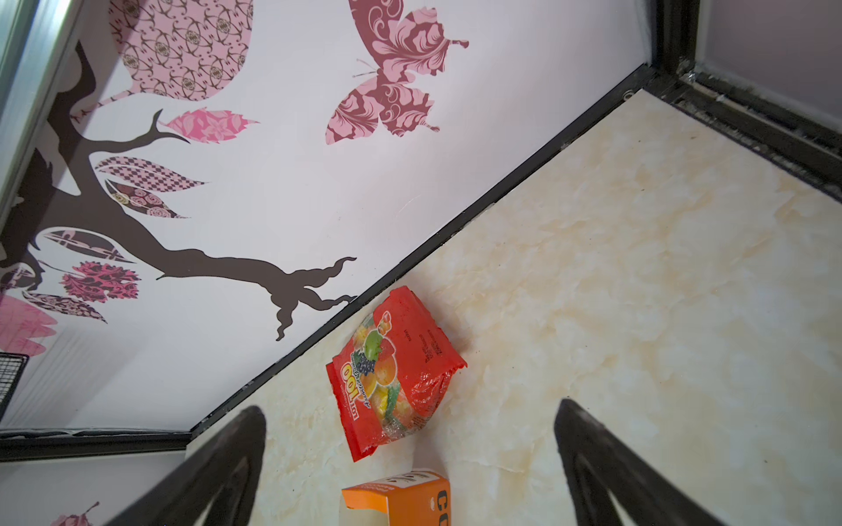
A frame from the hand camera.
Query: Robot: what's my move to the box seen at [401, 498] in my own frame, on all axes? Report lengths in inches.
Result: 0.2 in to the left, 8.1 in down, 2.9 in forward
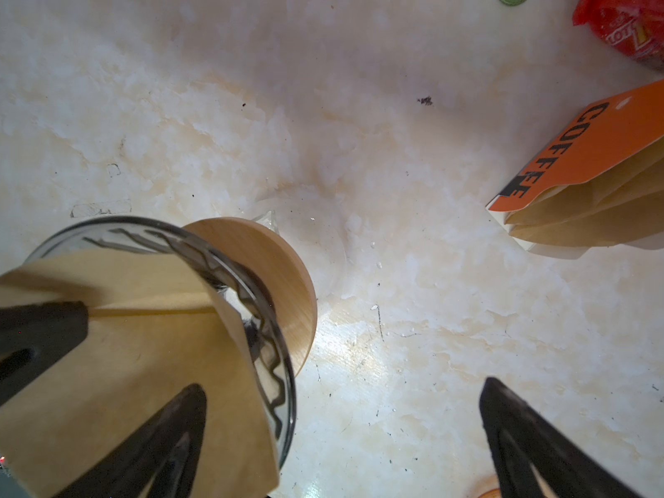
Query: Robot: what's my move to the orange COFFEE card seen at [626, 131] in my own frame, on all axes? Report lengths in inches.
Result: 6.7 in to the right, 2.5 in up, 4.3 in forward
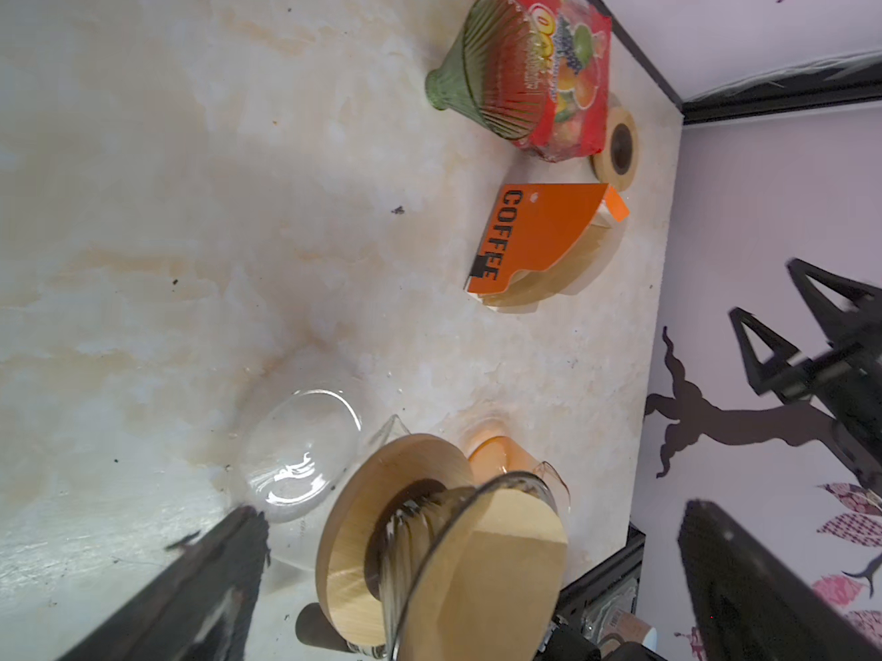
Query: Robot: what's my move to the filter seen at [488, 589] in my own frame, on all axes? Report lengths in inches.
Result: 0.5 in to the right, 6.0 in down, 3.1 in forward
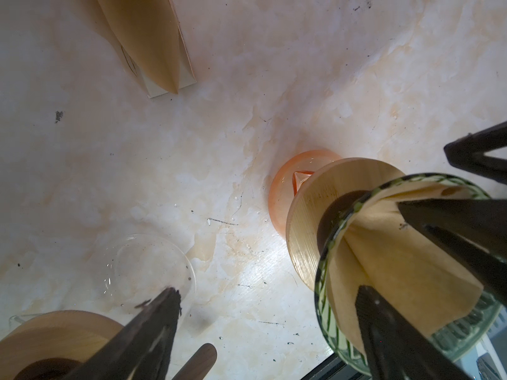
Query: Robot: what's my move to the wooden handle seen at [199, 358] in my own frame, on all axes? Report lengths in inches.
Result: 2.6 in to the left, 6.2 in down, 2.2 in forward
